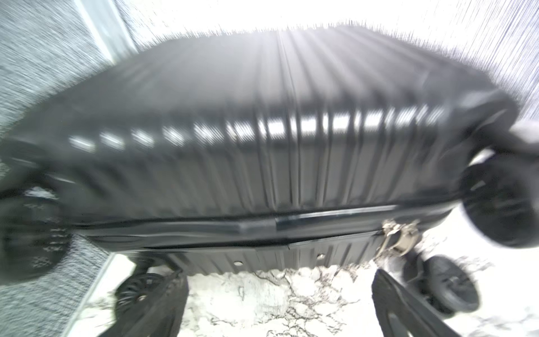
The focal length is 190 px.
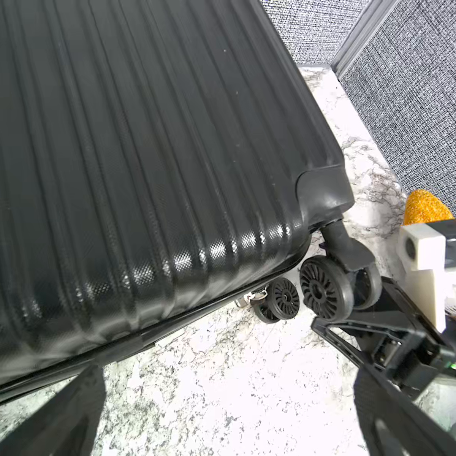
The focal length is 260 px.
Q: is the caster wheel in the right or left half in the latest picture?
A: right
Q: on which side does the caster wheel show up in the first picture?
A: left
